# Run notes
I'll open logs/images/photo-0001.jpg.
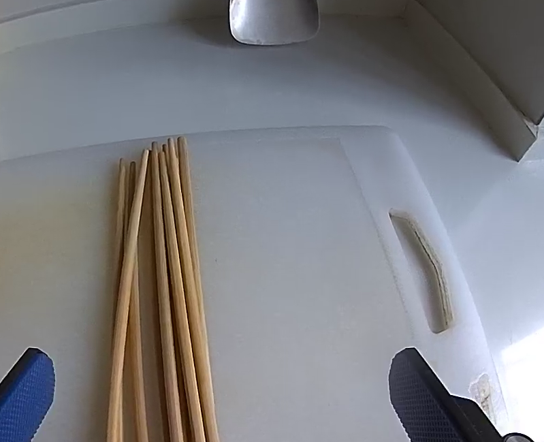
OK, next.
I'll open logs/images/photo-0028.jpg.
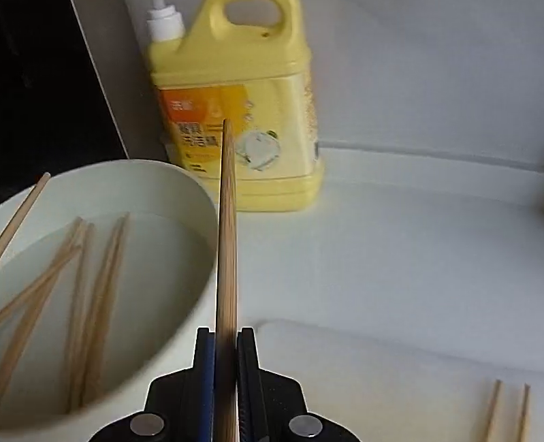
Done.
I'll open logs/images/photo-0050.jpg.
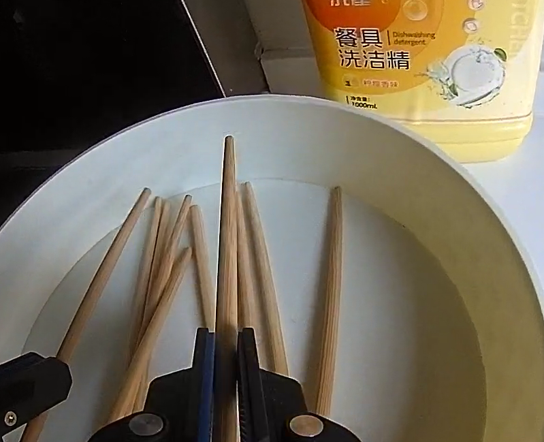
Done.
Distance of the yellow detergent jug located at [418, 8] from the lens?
174 millimeters
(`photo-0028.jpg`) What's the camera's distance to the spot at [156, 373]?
204 millimeters
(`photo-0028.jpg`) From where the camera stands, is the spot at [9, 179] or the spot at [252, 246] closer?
the spot at [252, 246]
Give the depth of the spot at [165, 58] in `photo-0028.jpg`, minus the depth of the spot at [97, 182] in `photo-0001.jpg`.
47 millimeters
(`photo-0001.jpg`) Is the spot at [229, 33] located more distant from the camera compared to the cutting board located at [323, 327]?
yes
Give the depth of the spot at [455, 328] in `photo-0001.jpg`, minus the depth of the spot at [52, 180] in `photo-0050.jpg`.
38 millimeters
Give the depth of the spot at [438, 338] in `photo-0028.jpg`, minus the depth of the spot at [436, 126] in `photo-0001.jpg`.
-110 millimeters
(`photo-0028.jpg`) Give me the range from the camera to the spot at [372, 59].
365 millimeters
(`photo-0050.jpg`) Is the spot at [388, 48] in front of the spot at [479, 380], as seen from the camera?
no
